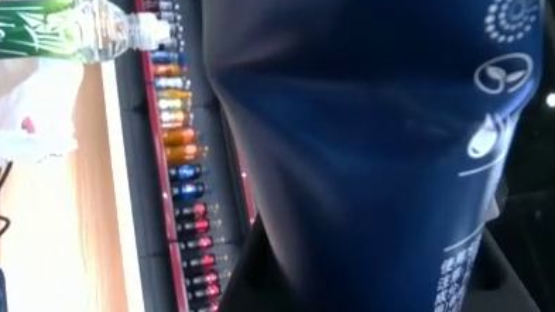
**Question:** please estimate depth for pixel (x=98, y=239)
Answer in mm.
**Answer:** 754 millimeters.

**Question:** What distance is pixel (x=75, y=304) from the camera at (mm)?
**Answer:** 710 millimeters.

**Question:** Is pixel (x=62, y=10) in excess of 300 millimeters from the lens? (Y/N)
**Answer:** Y.

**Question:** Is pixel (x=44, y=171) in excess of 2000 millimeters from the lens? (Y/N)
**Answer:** N.

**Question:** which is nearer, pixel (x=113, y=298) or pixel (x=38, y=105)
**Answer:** Pixel (x=38, y=105).

